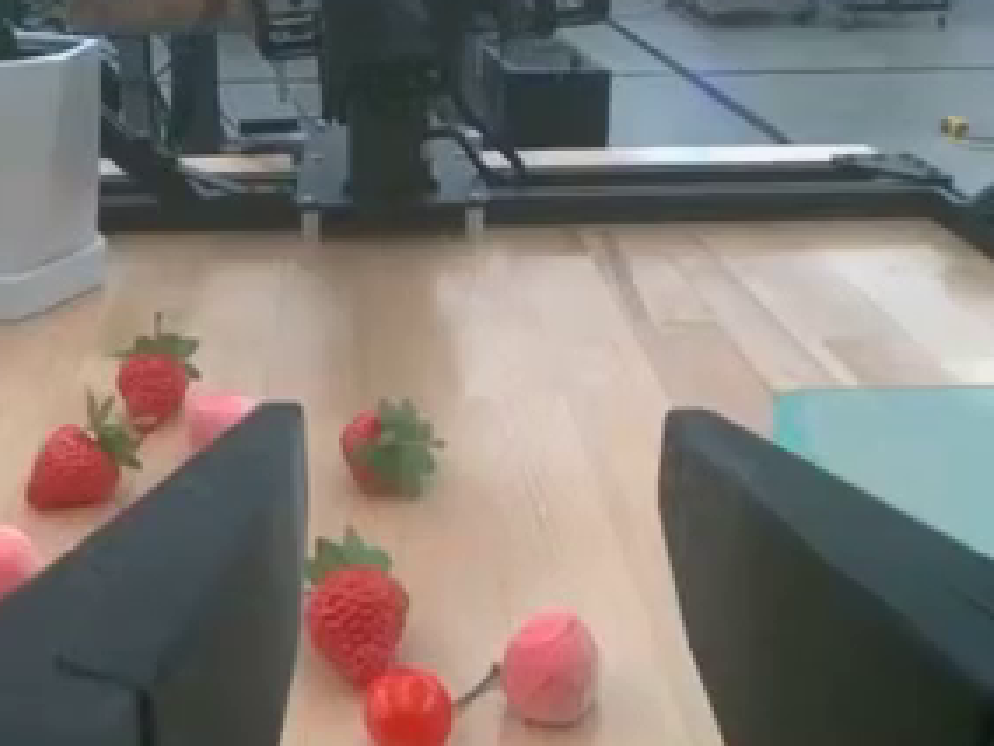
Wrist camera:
In comparison with the pink fruit near (547, 663), is the small red strawberry near (75, 471) positioned left or right in the photo?
Left

Compared with the small red round fruit near (407, 698), which side is the small red strawberry near (75, 471) on in the image, left or right?
Left

Can you tell me if the pink fruit near (547, 663) is narrow enough for a gripper that opens to 60 mm? Reply YES or NO.
YES

On screen, must the small red strawberry near (75, 471) move down or up to reach the small red round fruit near (407, 698)?
Down

